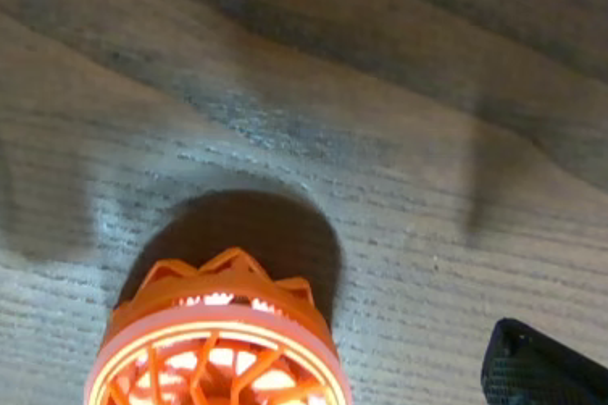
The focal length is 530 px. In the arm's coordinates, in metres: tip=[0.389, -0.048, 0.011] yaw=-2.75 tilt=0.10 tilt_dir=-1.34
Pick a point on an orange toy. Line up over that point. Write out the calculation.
Orange toy: at (221, 365)
Spot straight below the gripper: (221, 348)
Offset right in the image: about 0.001 m
Offset up in the image: about -0.001 m
Image right, in the arm's axes = (cos(yaw), sin(yaw)) = (cos(-2.75), sin(-2.75)) = (-0.924, -0.382)
Image up, in the arm's axes = (-sin(yaw), cos(yaw)) = (0.382, -0.924)
Move = offset right * image right + offset up * image up = 0.001 * (-0.924, -0.382) + (-0.001) * (0.382, -0.924) = (-0.001, 0.001) m
Target = tip + move = (0.389, -0.048) + (-0.001, 0.001) = (0.388, -0.047) m
Length of the move = sqrt((-0.001)^2 + 0.001^2) = 0.001 m
Lined up before the move (within 0.02 m)? 0.001 < 0.02, so yes
